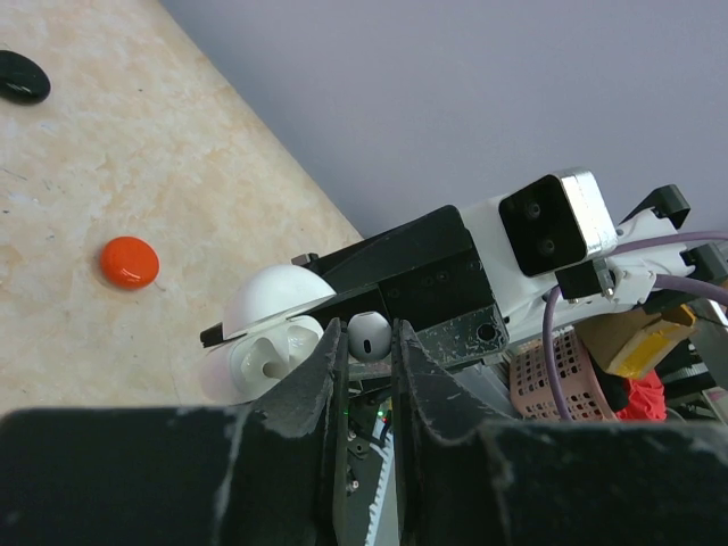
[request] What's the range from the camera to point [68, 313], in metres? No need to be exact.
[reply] 0.35
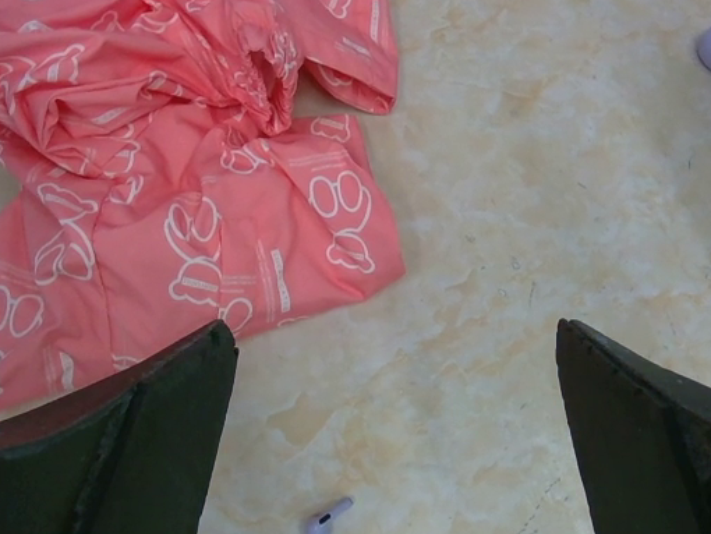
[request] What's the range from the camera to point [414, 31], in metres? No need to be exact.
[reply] 0.47
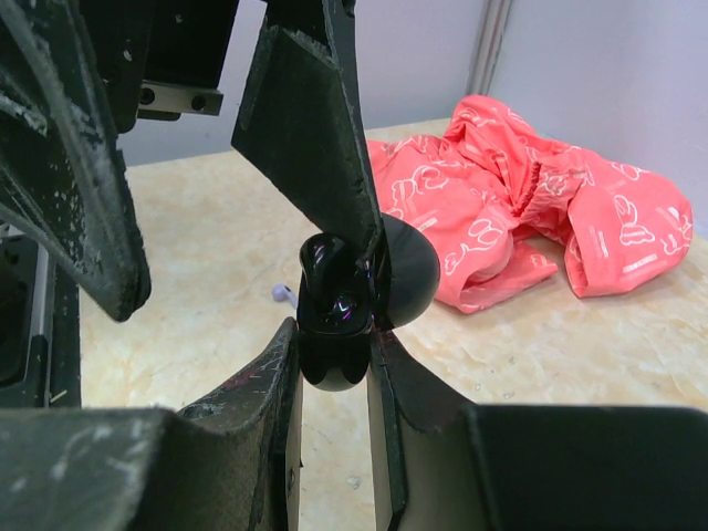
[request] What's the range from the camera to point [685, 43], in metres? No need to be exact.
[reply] 0.52
